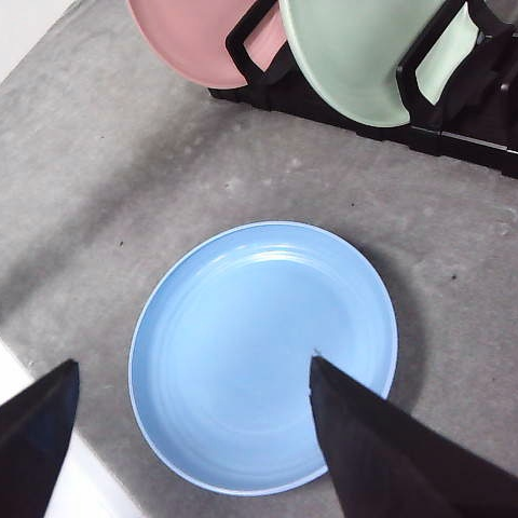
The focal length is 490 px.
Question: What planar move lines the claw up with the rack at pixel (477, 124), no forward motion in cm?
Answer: Adjust 21 cm to the right and 3 cm up.

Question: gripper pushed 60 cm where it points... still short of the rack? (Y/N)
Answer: N

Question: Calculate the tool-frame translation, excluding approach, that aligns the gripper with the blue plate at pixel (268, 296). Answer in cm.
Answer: Aligning the claw with the blue plate at pixel (268, 296) in the end effector's frame takes 6 cm to the right and 9 cm down.

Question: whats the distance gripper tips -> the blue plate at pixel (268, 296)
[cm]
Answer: approx 26 cm

